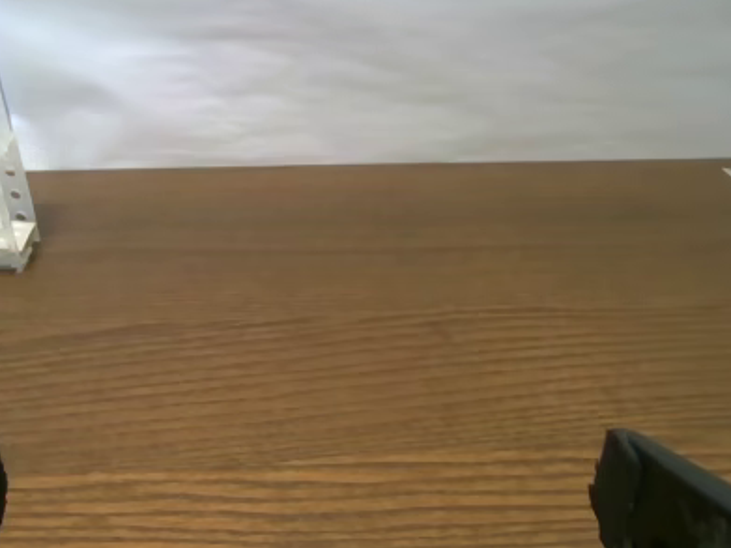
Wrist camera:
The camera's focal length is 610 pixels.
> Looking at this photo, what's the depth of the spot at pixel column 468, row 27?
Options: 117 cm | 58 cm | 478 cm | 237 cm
58 cm
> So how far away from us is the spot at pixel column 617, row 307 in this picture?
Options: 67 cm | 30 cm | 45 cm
45 cm
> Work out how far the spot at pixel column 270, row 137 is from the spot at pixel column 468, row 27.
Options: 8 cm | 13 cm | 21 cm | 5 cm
21 cm
